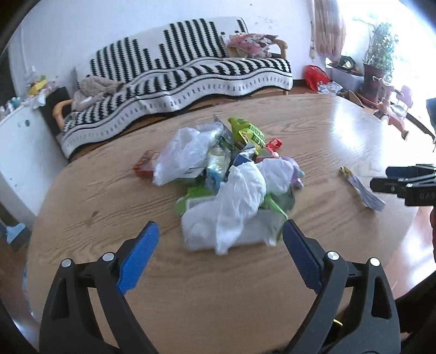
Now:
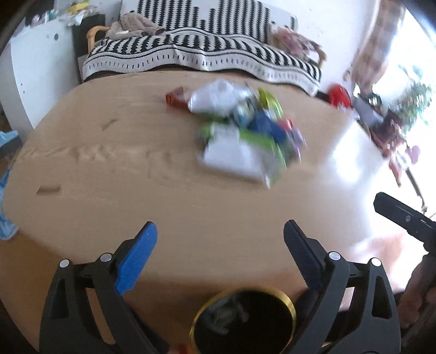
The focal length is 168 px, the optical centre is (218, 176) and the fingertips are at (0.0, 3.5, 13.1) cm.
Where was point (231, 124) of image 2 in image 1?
[207, 185]
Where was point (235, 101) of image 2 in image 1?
[205, 150]
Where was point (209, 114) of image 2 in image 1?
[181, 179]
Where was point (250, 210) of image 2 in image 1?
[262, 284]
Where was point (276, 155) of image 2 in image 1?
[273, 210]
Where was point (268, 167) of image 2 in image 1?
[268, 226]
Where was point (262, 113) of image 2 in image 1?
[238, 153]
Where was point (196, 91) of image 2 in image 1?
[159, 157]
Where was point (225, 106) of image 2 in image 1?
[194, 162]
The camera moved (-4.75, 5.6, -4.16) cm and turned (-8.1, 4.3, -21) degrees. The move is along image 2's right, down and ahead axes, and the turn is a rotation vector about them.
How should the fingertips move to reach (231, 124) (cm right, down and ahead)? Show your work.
Same point in image 1: (207, 185)
Lens distortion: small
With the camera's turn undone = (207, 185) rotated by (8.1, -4.3, 21) degrees = (196, 155)
Disparity in x = 196 - 231 = -35 px
Pixels from centre = 196 - 218 = -22 px
Depth = (focal length * move right - pixels from centre * move ahead) / disparity = (168 * (-4.75) - (-22) * (-4.16)) / (-35) = (-798 - 91.52) / (-35) = -889.52 / (-35) = 25.4 cm
Right of the camera: about 1.9 cm
Down from the camera: about -8.2 cm
Offset = (right, down, depth) - fingertips = (1.9, -8.2, 25.4) - (0.0, 3.5, 13.1) = (1.9, -11.7, 12.3) cm
Would closing now pinch that exact spot? no
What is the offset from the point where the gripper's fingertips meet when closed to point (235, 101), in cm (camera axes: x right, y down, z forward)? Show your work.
Same point in image 1: (205, 150)
Lens distortion: small
With the camera's turn undone = (205, 150) rotated by (8.1, -4.3, 21) degrees = (207, 120)
Disparity in x = 207 - 235 = -28 px
Pixels from centre = 207 - 218 = -11 px
Depth = (focal length * move right - pixels from centre * move ahead) / disparity = (168 * (-4.75) - (-11) * (-4.16)) / (-28) = (-798 - 45.76) / (-28) = -843.76 / (-28) = 30.1 cm
Right of the camera: about 3.2 cm
Down from the camera: about -14.6 cm
Offset = (right, down, depth) - fingertips = (3.2, -14.6, 30.1) - (0.0, 3.5, 13.1) = (3.2, -18.1, 17.0) cm
Would closing now pinch that exact spot? no
